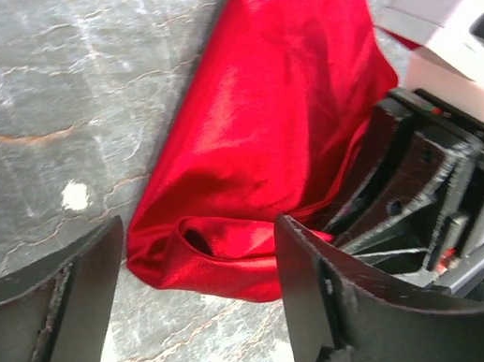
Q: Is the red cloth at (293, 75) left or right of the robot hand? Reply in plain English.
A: To reach the red cloth, the hand has to go right.
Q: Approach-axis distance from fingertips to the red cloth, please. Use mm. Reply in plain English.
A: The fingertips would draw even with the red cloth after a forward move of 131 mm.
